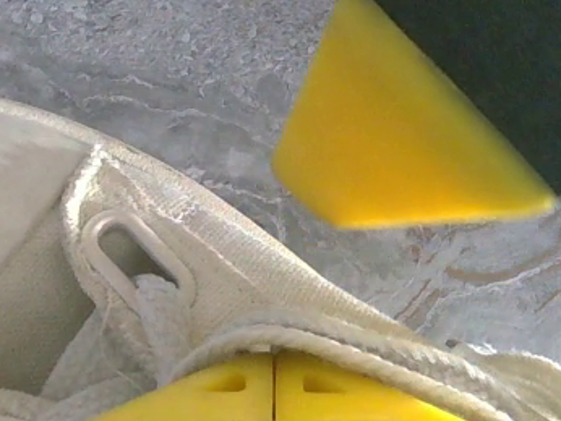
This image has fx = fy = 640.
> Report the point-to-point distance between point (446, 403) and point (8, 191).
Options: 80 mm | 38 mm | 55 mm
80 mm
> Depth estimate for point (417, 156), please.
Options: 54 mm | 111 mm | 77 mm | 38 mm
77 mm
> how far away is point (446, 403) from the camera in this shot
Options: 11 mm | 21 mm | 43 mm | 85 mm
85 mm
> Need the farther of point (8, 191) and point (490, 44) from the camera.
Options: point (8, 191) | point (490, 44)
point (8, 191)
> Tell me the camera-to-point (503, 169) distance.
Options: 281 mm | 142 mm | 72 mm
72 mm
